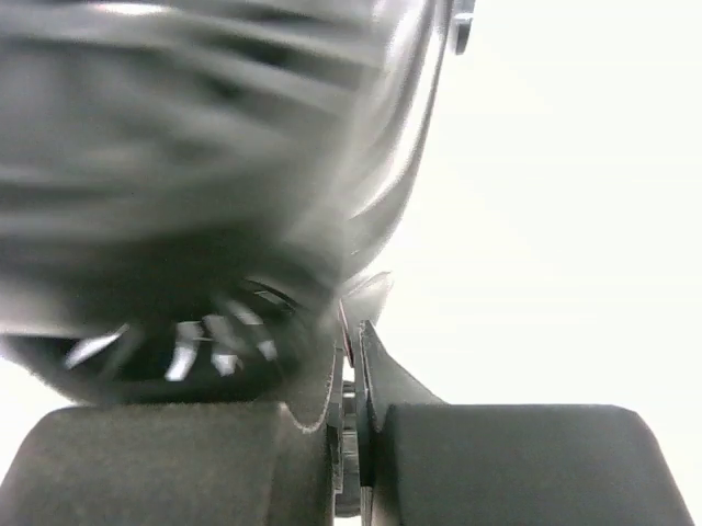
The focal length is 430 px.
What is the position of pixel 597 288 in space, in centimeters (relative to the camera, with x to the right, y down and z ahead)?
(12.8, 1.1, 23.1)

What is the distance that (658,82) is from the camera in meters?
0.32

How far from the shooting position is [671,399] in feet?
0.65

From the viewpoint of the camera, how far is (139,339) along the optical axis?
0.09 metres

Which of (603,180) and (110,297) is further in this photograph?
(603,180)

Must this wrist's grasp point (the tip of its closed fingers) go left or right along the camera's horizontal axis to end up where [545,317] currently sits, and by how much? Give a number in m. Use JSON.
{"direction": "right", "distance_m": 0.101}

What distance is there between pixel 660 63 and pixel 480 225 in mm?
213

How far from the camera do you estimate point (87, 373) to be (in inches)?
3.43

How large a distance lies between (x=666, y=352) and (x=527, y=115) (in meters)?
0.18

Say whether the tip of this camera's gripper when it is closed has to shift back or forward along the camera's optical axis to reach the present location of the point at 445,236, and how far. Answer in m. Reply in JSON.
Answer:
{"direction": "forward", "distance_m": 0.109}

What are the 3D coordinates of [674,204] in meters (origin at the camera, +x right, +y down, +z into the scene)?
(0.193, -0.039, 0.261)

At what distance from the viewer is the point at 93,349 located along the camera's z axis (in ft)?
0.29

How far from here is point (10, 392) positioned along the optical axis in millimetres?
230

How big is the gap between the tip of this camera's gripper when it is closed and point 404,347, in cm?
8.7

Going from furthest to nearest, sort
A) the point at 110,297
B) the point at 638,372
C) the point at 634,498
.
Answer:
the point at 638,372
the point at 110,297
the point at 634,498

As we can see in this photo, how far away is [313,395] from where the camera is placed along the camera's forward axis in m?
0.08

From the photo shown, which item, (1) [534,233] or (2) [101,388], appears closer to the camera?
(2) [101,388]

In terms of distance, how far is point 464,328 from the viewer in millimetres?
229

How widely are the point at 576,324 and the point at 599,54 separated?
0.24m

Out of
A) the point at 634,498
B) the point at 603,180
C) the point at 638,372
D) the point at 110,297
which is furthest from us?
the point at 603,180

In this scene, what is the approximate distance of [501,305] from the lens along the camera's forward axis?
234 mm

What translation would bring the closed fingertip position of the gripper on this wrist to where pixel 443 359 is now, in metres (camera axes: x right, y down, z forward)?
(0.046, 0.026, 0.073)

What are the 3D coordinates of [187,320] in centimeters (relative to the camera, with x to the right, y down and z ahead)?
(-3.7, 1.1, 9.4)

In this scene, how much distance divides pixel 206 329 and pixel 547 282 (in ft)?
0.65

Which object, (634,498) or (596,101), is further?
(596,101)

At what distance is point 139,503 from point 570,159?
0.31 m
